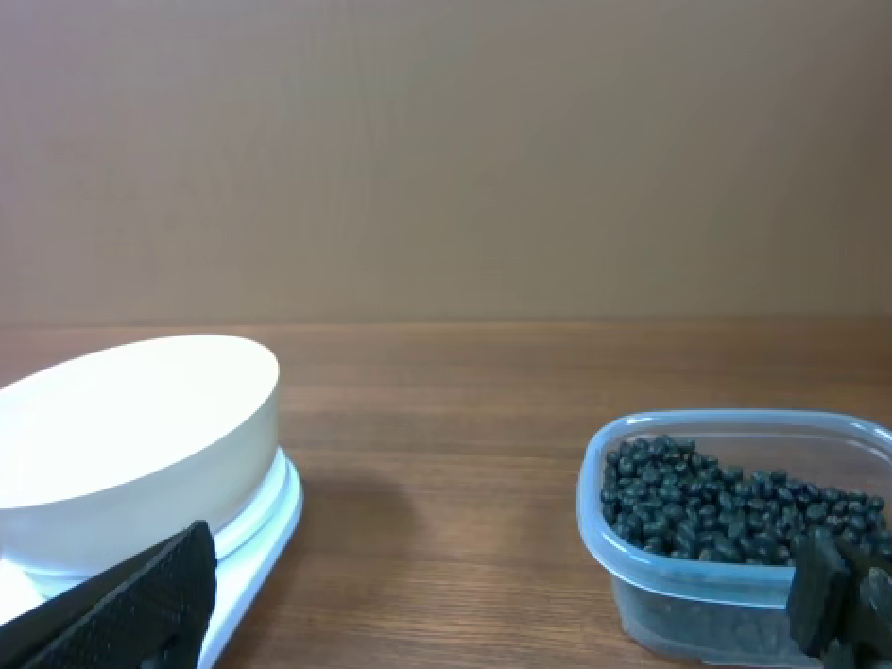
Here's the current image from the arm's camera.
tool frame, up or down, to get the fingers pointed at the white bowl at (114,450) down
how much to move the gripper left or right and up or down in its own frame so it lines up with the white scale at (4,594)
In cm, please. 26.5 centimeters left, 18.0 centimeters down
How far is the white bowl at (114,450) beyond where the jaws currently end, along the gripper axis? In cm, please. 24.5 centimeters
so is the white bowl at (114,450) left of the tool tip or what yep
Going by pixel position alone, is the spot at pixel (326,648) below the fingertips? yep
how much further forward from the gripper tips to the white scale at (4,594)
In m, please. 0.158 meters
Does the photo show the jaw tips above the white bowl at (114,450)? nope
